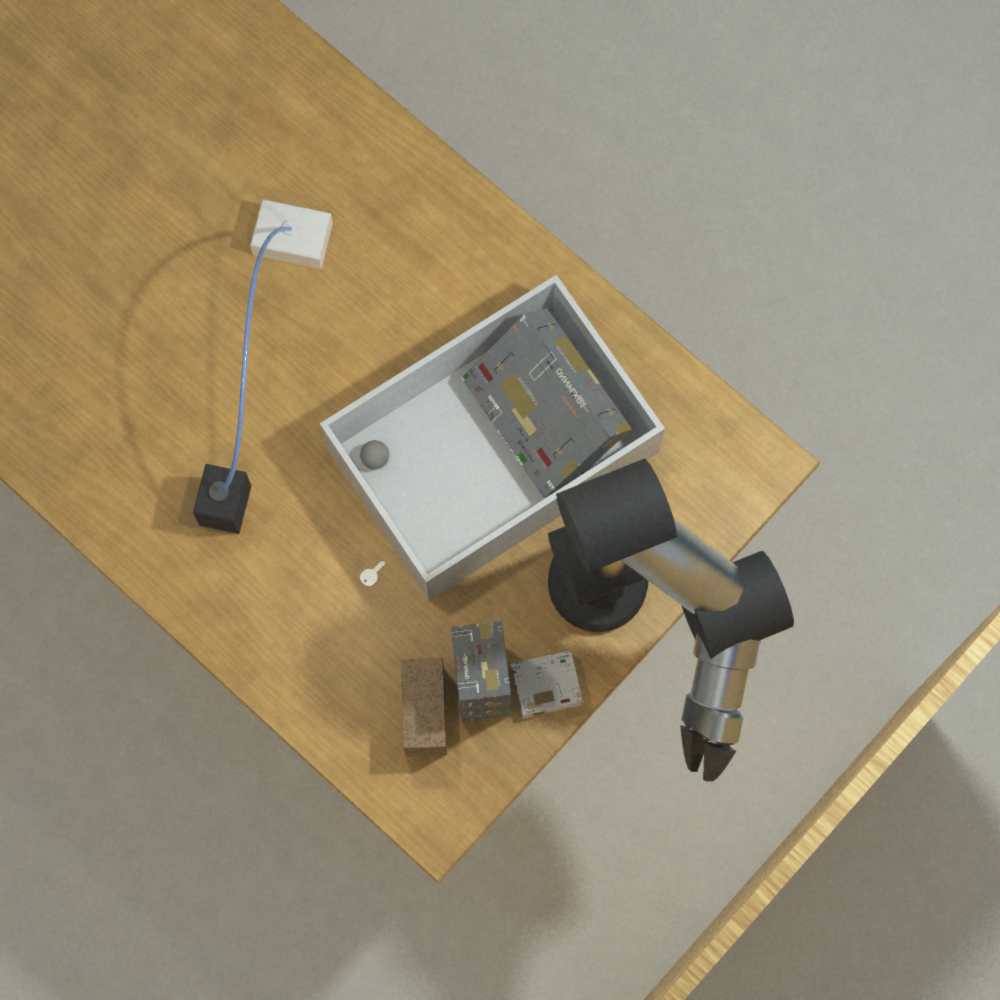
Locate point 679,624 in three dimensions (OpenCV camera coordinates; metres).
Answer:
(0.299, 0.207, 4.032)

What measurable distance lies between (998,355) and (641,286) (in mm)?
622

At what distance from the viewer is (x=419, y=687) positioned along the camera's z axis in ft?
10.47

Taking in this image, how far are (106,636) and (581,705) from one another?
1083 millimetres

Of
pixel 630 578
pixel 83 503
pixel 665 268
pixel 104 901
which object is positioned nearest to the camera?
pixel 630 578

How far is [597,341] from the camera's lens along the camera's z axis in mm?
3262

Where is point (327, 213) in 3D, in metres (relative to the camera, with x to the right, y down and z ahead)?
(-0.241, -0.400, 3.388)

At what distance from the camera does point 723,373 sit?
413.9 centimetres

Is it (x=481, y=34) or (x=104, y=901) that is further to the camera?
(x=481, y=34)

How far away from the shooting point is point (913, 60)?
4282 millimetres

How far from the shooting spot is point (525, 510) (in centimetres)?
332.4

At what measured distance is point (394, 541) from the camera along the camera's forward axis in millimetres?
3246

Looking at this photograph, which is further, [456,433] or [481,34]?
[481,34]

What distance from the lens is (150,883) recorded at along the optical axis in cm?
392.7

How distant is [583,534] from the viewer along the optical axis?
282.0cm

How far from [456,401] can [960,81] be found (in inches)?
54.95

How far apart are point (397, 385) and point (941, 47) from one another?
4.986 ft
